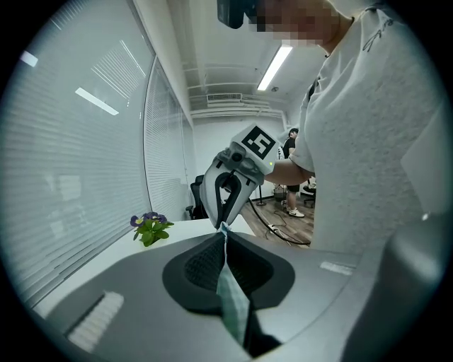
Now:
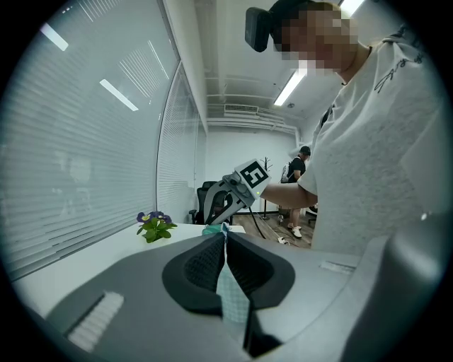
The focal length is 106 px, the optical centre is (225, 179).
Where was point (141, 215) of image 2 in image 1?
[135, 219]
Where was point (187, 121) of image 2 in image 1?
[170, 117]
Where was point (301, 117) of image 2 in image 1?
[286, 99]
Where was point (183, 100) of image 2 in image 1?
[163, 95]
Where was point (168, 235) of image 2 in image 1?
[166, 236]
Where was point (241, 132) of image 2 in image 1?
[227, 121]
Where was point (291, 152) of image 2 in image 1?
[280, 136]
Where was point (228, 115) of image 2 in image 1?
[211, 106]
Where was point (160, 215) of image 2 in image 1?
[154, 216]
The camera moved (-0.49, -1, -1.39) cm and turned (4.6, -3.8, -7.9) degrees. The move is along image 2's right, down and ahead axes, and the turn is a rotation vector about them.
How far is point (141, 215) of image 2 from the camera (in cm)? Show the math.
Same point in image 1: (135, 219)
Lens distortion: too large to triangulate
Depth by eye ~ 25.7 cm
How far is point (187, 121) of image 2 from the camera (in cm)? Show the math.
Same point in image 1: (170, 117)
Lens distortion: too large to triangulate
Depth by eye ~ 127.3 cm
